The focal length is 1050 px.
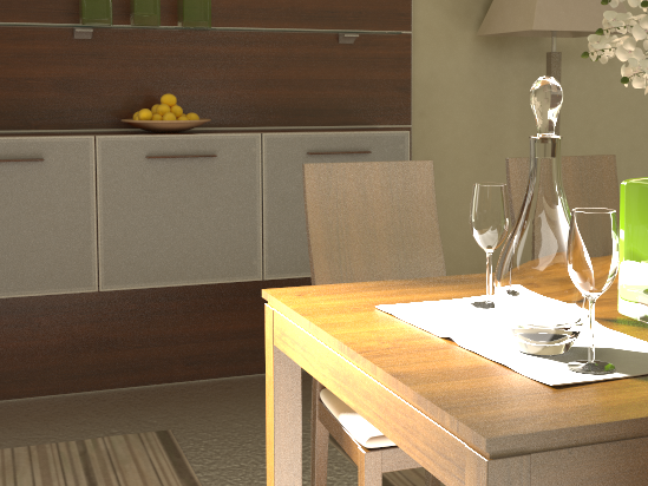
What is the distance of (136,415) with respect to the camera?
3.95 meters

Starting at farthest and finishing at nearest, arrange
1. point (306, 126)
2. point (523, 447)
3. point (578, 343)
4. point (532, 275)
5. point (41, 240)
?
1. point (306, 126)
2. point (41, 240)
3. point (578, 343)
4. point (532, 275)
5. point (523, 447)

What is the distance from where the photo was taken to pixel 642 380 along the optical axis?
1.48 m

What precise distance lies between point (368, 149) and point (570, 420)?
9.47 feet

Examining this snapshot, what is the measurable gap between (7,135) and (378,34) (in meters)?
1.50

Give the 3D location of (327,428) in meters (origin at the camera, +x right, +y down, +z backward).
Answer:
(0.01, 0.44, -2.54)

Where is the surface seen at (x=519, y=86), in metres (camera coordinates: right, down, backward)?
(0.90, -0.72, -4.73)

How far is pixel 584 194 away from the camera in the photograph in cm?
288

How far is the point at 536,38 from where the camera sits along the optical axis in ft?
15.5

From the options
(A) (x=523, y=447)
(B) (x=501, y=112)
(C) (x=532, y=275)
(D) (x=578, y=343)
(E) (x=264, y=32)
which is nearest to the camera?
(A) (x=523, y=447)

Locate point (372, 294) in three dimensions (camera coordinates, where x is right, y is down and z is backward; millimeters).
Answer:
(98, 103, -2118)

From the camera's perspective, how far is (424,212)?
2707 millimetres

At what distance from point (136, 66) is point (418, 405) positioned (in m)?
2.98

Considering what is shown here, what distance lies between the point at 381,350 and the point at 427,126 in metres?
3.05

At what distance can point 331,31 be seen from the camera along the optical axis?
13.5 feet

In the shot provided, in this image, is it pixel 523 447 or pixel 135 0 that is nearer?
pixel 523 447

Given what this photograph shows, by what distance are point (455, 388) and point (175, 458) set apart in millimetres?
2200

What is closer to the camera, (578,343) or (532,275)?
(532,275)

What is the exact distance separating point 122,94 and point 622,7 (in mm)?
2077

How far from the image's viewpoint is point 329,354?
1.80 m

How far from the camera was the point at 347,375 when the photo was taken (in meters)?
1.72

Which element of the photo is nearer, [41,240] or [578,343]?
[578,343]

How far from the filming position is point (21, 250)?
3.76 meters
